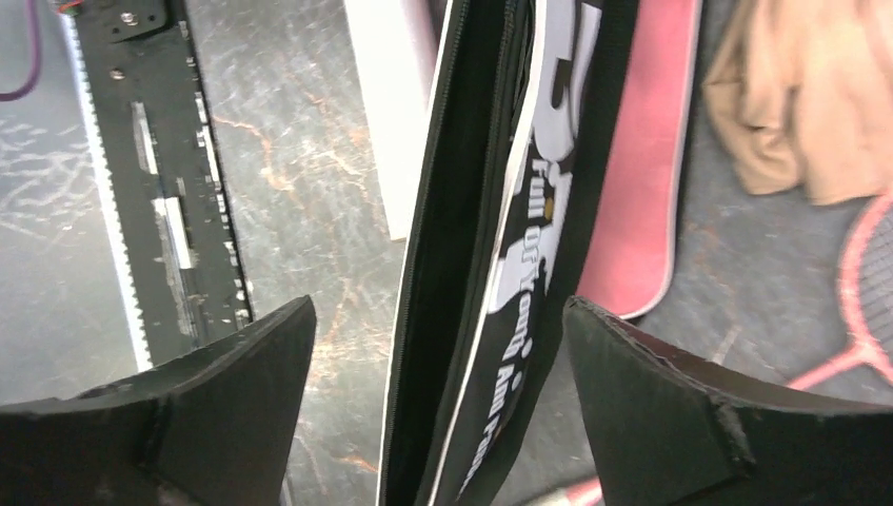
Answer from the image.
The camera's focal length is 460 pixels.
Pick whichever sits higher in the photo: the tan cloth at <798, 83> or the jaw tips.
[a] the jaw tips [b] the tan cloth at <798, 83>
[b]

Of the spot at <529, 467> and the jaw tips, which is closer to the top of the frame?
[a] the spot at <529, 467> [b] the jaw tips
[b]

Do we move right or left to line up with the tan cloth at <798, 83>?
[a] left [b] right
[b]

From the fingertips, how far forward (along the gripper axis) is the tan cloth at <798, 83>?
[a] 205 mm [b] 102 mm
[a]

